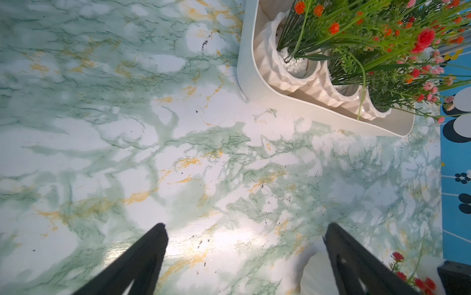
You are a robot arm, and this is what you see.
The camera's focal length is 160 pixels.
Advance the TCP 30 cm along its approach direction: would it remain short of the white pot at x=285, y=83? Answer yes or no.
no

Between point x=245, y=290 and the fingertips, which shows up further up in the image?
the fingertips

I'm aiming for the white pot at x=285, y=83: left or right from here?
right

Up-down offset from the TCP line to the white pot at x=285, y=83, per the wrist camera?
5.2 cm up

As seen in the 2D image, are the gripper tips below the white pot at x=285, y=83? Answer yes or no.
yes

